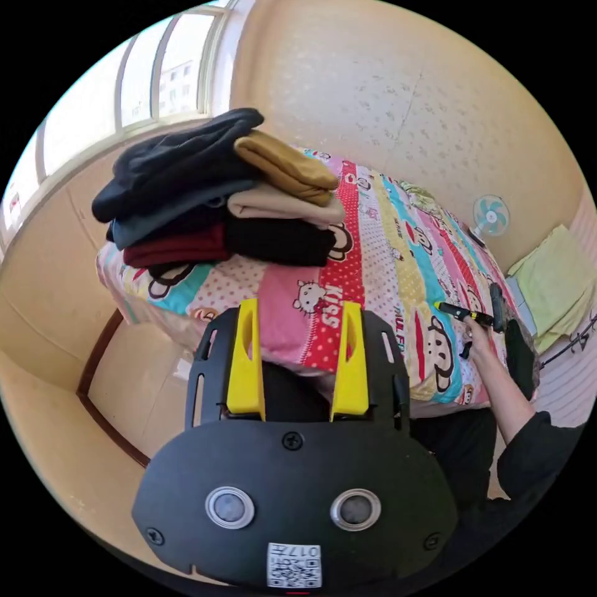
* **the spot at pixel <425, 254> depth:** 567 mm
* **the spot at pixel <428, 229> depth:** 731 mm
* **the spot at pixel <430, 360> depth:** 305 mm
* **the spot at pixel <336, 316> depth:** 309 mm
